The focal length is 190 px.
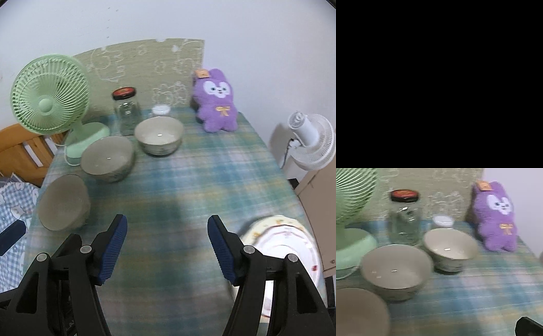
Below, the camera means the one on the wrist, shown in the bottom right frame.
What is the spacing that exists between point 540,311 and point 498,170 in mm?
444

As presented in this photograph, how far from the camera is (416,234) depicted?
0.481 metres

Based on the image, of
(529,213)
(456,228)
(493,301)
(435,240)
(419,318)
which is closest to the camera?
(419,318)

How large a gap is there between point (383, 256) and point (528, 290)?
0.358 m

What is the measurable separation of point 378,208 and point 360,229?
8.9 cm

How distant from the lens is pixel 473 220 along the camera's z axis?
0.664 m

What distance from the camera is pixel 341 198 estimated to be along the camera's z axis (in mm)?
277

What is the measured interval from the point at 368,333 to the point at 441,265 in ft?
0.681

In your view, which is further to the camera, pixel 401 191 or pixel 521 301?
pixel 401 191

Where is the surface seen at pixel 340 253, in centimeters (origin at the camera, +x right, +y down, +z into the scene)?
(-23.4, -0.4, 40.6)

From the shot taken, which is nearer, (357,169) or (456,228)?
(357,169)

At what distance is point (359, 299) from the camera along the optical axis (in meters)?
0.253

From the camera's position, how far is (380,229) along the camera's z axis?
0.548 meters

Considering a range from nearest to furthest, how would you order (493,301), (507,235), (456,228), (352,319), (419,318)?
1. (352,319)
2. (419,318)
3. (493,301)
4. (507,235)
5. (456,228)

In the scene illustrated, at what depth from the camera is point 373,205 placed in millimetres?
536

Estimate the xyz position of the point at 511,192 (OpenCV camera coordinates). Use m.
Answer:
(0.267, -0.225, 0.630)

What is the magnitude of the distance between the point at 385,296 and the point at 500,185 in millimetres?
509

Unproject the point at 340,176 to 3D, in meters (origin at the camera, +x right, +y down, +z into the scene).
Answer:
(-0.146, -0.130, 0.254)

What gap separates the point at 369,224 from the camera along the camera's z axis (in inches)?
21.93

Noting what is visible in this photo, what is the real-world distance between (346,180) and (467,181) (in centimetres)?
40.1

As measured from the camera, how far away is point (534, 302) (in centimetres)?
40.7

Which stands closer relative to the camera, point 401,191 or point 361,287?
point 361,287

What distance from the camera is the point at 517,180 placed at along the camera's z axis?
0.602 m
